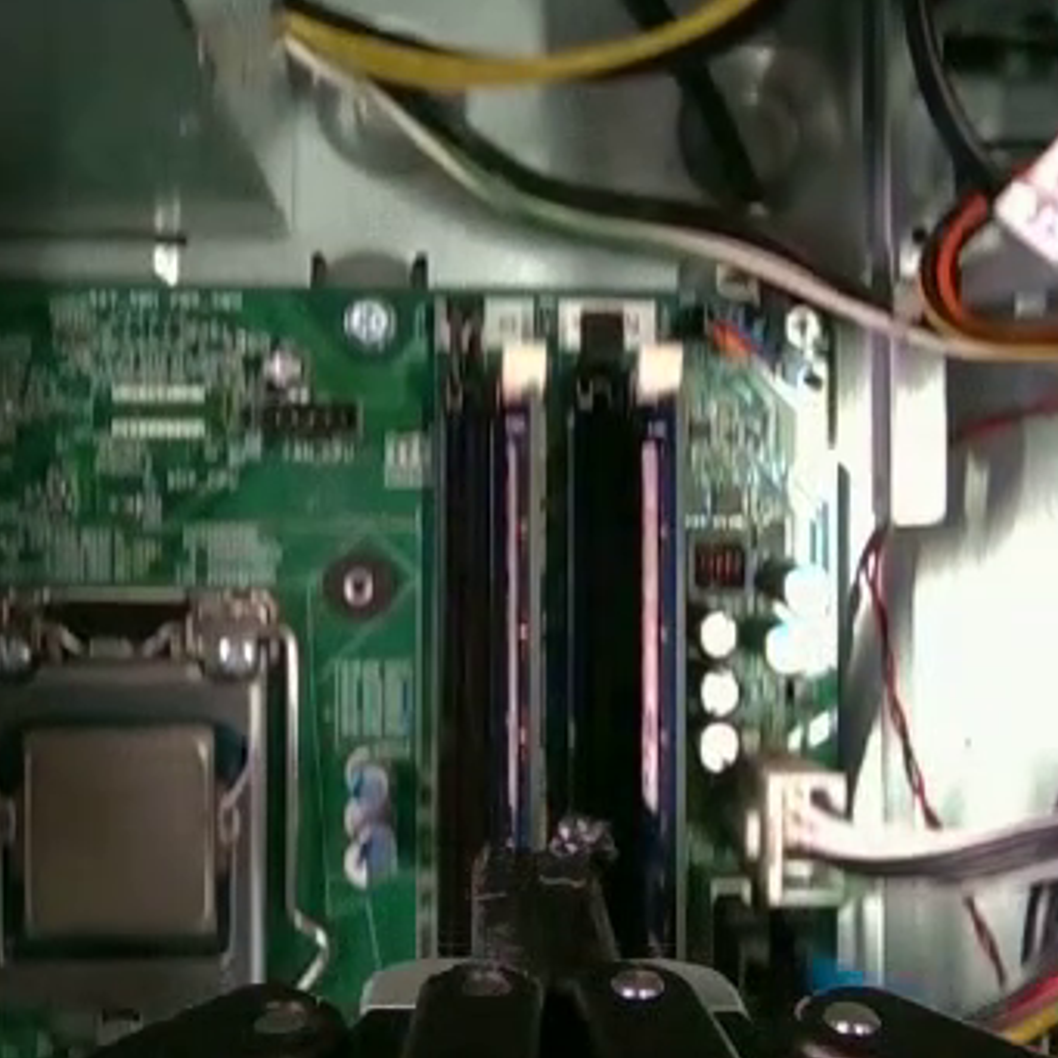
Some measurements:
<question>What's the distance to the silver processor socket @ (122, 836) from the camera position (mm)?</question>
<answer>193 mm</answer>
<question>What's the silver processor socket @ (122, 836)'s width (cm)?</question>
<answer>3.0 cm</answer>
